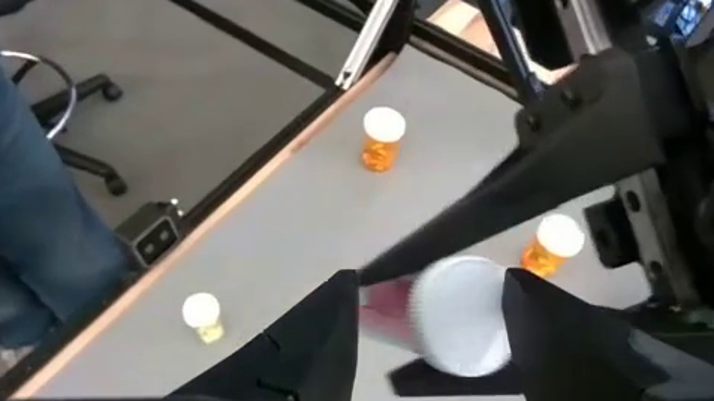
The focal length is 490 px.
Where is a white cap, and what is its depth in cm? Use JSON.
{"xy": [385, 123], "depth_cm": 53.8}
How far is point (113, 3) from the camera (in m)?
1.874
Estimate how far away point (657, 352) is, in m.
0.068
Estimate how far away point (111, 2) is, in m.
1.880
